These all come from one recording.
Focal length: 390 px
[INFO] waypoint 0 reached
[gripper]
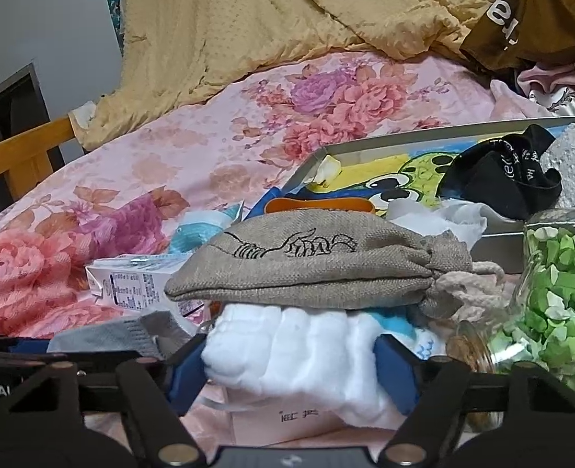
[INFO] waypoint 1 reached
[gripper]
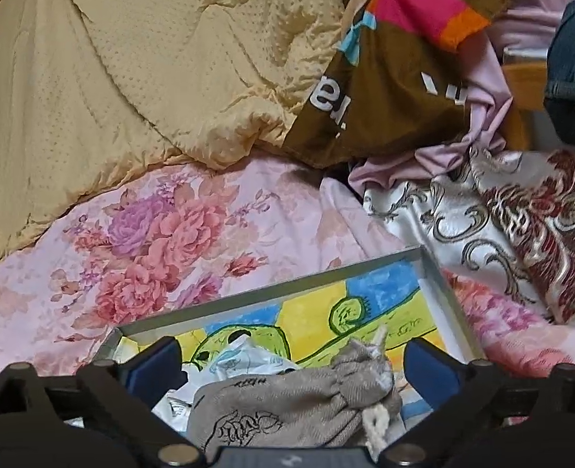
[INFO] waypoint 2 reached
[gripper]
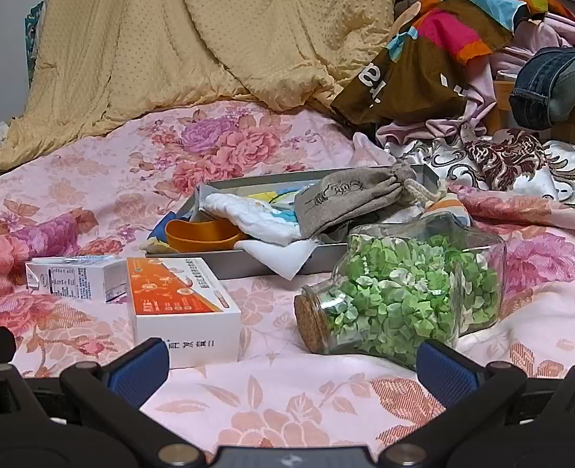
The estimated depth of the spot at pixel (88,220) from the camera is 0.51 metres.
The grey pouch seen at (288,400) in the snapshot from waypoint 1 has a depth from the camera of 0.18 metres.
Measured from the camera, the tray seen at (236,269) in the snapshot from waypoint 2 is 0.39 metres away.
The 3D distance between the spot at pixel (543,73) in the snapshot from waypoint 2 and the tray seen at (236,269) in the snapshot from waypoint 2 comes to 0.52 metres.
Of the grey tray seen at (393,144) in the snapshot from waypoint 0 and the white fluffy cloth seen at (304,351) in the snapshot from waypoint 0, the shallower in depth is the white fluffy cloth.
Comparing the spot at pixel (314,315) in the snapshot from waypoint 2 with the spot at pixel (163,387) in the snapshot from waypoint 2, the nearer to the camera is the spot at pixel (163,387) in the snapshot from waypoint 2.
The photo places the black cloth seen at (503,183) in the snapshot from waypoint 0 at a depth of 0.24 metres.
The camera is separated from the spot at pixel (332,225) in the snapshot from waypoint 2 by 0.39 metres.
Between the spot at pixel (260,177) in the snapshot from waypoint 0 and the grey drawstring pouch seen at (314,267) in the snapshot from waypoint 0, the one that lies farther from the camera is the spot at pixel (260,177) in the snapshot from waypoint 0.
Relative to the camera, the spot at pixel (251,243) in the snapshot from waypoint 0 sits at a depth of 0.16 metres.
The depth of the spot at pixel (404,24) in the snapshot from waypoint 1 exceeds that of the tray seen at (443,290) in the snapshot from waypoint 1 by 0.15 metres.
